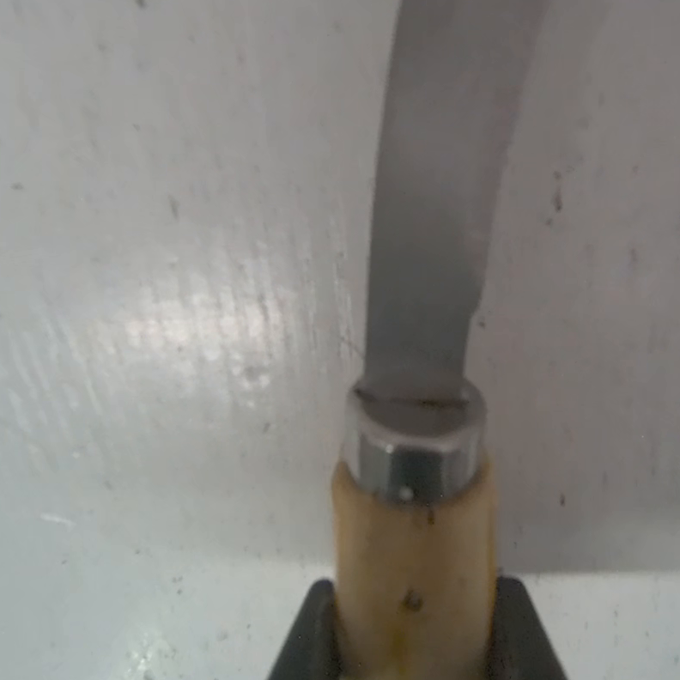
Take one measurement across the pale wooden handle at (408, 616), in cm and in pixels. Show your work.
Real size ≈ 1.9 cm
Edge pixels: (337, 618), (491, 615)
Size in the image = √((491 − 337)² + (618 − 615)²) = 154 px
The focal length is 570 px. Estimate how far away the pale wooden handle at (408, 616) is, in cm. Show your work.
Depth = focal length × real size / size in the image = 570 × 1.9 / 154 = 7.0 cm
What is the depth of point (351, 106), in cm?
7.1
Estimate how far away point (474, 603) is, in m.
0.07
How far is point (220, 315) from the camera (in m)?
0.08
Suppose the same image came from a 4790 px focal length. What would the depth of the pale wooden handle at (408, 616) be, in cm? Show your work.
Depth = focal length × real size / size in the image = 4790 × 1.9 / 154 = 59.1 cm
